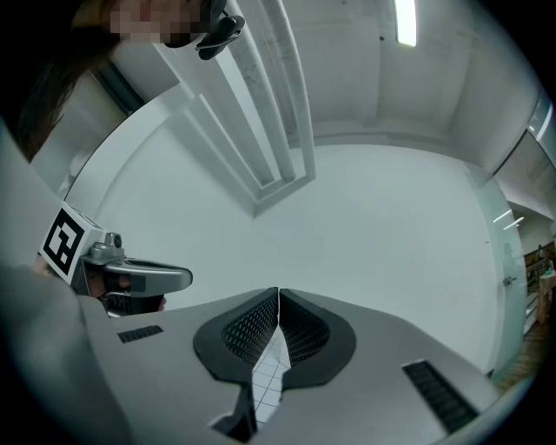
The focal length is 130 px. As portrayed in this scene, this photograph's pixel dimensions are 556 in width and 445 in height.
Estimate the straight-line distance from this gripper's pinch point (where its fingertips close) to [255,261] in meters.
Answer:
0.940

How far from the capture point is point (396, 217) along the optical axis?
0.801m

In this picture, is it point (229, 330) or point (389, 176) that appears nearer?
point (229, 330)

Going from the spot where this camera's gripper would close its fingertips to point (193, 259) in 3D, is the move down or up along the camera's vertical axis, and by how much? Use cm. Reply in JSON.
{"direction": "down", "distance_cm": 13.4}

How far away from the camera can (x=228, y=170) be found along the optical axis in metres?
0.835

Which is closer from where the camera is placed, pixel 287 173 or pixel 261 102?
pixel 261 102

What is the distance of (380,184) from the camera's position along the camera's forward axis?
0.950m

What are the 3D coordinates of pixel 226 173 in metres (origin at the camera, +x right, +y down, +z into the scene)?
(-0.356, -0.333, 0.822)

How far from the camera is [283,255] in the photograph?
951mm

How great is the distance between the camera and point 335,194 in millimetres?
1043

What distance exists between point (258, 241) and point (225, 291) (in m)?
0.459

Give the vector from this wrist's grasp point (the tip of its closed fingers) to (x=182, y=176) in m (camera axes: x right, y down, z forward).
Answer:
(-0.449, -0.268, 0.411)

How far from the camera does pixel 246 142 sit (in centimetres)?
92.3

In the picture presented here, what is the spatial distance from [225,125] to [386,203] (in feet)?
4.402

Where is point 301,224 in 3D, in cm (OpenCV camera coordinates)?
(17.8, 1.6, 101.7)

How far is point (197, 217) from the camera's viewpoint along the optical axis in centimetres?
62.0

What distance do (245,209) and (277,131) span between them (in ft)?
2.101

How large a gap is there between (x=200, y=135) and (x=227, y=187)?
1.190 feet

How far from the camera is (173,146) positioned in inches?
17.66

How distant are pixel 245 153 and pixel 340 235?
39.14 inches

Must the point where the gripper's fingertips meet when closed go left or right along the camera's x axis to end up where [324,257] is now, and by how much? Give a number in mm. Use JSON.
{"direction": "right", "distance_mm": 318}

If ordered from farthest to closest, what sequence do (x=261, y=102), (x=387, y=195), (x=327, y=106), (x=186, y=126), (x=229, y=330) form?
(x=327, y=106) > (x=387, y=195) > (x=261, y=102) > (x=186, y=126) > (x=229, y=330)

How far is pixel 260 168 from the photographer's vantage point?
1173 mm

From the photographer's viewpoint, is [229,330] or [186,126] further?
[186,126]

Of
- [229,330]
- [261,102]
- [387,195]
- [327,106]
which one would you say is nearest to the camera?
[229,330]

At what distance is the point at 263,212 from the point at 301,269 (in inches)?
23.50

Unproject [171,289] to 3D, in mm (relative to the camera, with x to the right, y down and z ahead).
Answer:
(-131, 82, 123)
